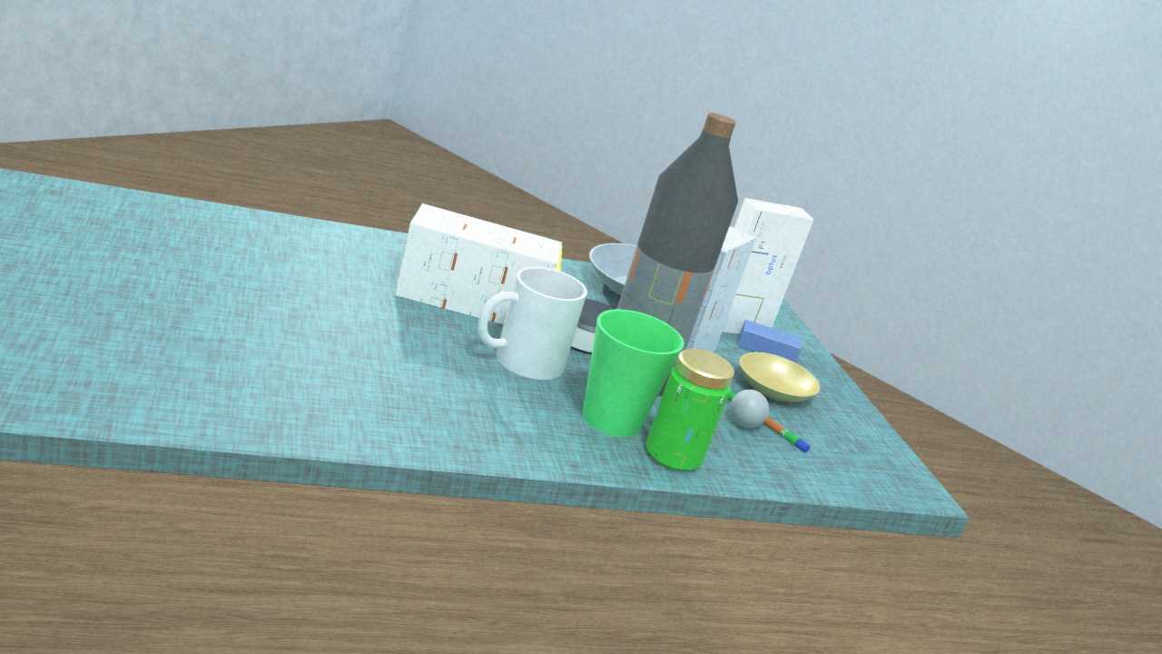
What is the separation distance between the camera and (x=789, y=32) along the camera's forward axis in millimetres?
3460

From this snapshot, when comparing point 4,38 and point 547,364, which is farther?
point 4,38

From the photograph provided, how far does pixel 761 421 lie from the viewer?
115.6 cm

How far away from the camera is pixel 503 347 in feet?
3.76

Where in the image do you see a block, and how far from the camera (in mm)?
(769, 341), 1356 mm

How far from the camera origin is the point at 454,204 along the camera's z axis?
3895 millimetres

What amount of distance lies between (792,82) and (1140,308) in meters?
1.26

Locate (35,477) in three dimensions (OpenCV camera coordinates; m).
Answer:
(-1.036, 0.285, 2.008)

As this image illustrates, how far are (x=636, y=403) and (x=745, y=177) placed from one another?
2712 millimetres

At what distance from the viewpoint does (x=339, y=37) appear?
4.18m

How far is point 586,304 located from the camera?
1268mm

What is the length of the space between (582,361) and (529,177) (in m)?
3.08

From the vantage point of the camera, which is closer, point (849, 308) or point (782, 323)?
point (782, 323)

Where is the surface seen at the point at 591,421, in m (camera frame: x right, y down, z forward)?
(0.011, 0.096, 1.085)

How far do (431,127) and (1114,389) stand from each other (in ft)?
9.15

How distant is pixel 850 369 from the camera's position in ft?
11.56

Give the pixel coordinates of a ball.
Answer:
[749,409]

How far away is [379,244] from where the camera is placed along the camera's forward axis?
1348mm

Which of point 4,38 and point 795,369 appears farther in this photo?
point 4,38
